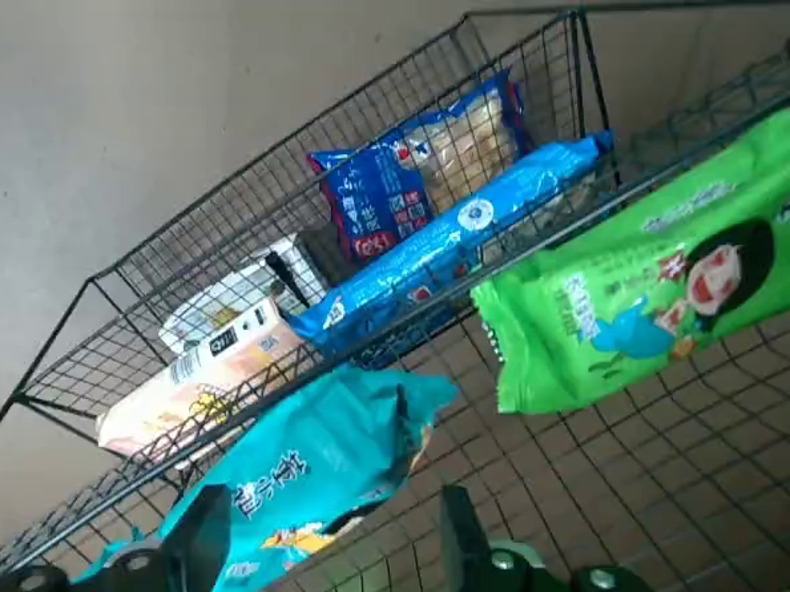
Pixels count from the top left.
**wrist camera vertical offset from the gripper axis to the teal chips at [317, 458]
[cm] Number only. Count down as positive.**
-1.6

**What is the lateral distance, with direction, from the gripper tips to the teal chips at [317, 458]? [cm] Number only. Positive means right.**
-0.6

